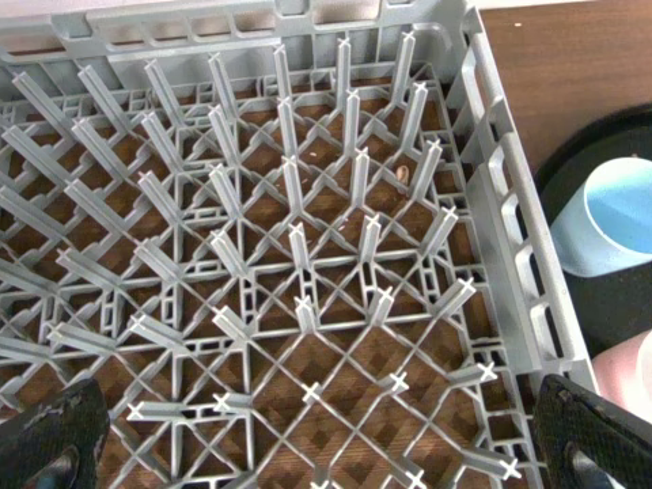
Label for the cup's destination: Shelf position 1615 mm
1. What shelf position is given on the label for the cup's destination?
The label gives a shelf position of 1615 mm.
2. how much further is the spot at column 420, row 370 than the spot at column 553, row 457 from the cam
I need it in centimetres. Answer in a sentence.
From the viewpoint, the spot at column 420, row 370 is farther than the spot at column 553, row 457 by approximately 25.6 cm.
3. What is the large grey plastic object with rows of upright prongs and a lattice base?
It is a dish rack of the kind used in dishwashers.
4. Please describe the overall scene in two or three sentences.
A grey plastic rack with many upright prongs rests on a brown wooden-looking surface and fills most of the view. To its right, a light-blue cup and a partly visible pink object lie on something black. Dark gripper fingers appear at the lower left and lower right corners.
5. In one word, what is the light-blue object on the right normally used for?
Drinking
